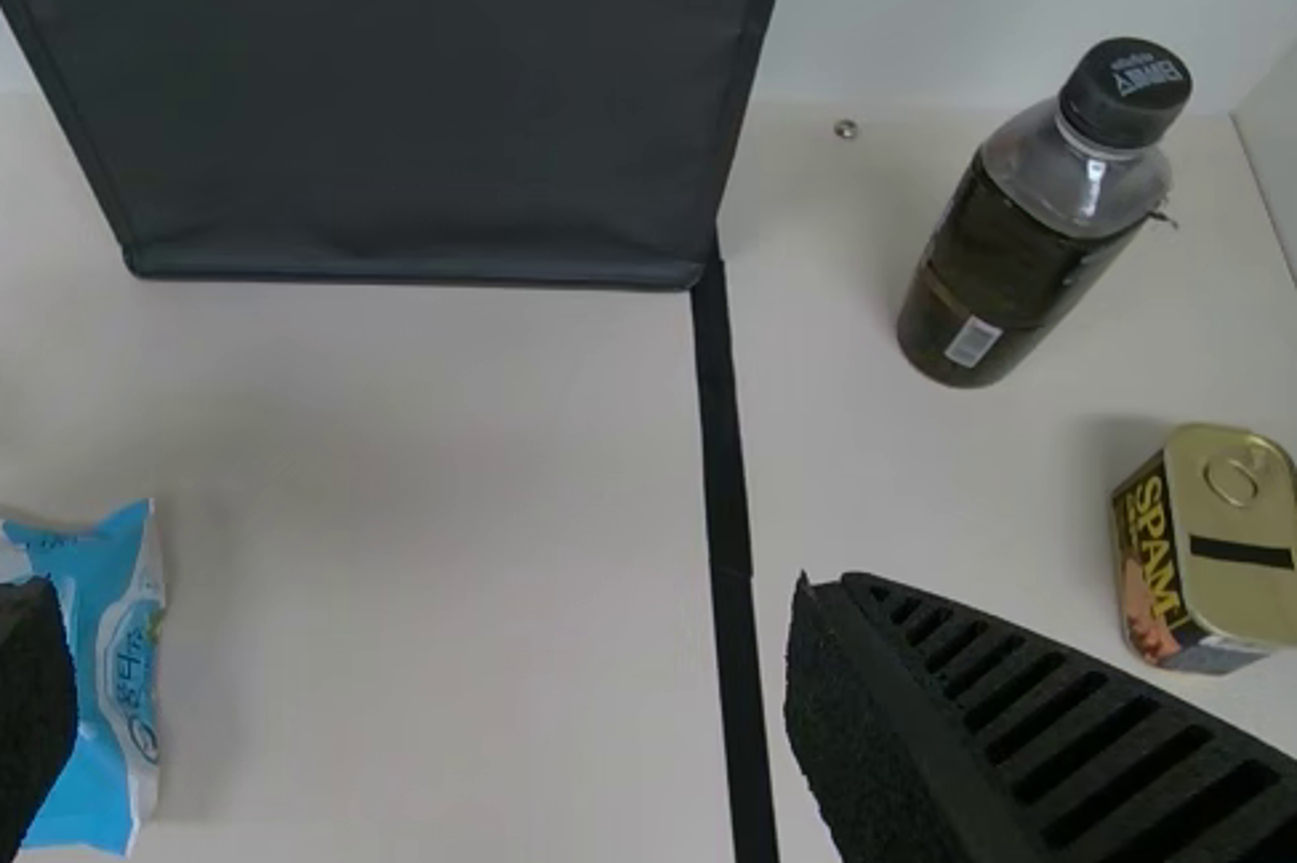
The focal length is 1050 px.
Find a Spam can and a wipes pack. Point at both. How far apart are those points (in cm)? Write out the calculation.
Spam can: at (1210, 528), depth ≈ 43.5 cm
Wipes pack: at (105, 568), depth ≈ 41.6 cm
Gap across the image ≈ 45.6 cm
Depth gap = 43.5 − 41.6 = 1.9 cm
Straight-line distance = √(gap across the image² + depth gap²) = √(45.6² + 1.9²) = 45.6 cm
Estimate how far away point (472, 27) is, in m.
0.408
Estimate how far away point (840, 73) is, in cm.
58.9
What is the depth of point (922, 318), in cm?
49.9
